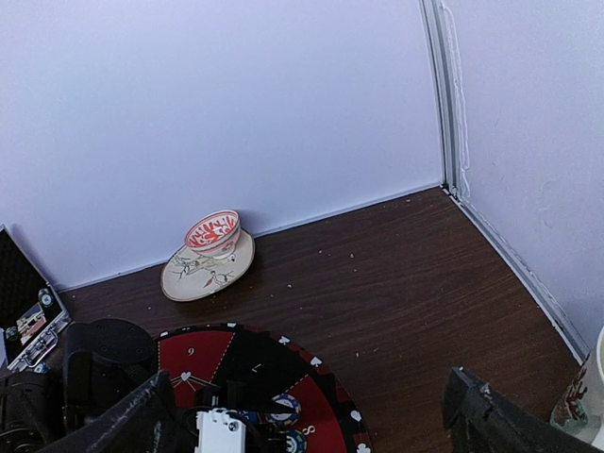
**Question:** What's the z-distance of pixel (388, 193) from the camera in m?
**Answer:** Roughly 0.645 m.

**Question:** What's the distance to pixel (436, 430) from the camera position in m?
**Answer:** It's about 0.261 m away.

**Question:** What's the spatial distance between pixel (409, 259) and pixel (194, 326) in m?
**Answer:** Around 0.356 m.

**Question:** Checking: how far is pixel (194, 326) from my camera right now in m?
**Answer:** That's 0.475 m.

**Question:** What's the camera depth reading for pixel (161, 46) in m?
**Answer:** Pixel (161, 46) sits about 0.453 m away.

**Question:** Give me the direct distance from pixel (436, 430) to pixel (161, 46). Answer in m.
**Answer:** That's roughly 0.668 m.

**Question:** Is pixel (150, 427) nearer the camera than pixel (403, 106), or is it the reverse?
**Answer:** Pixel (150, 427), it seems.

**Question:** Along the viewing direction, how far away is pixel (409, 259) in m?
**Answer:** Around 0.479 m.

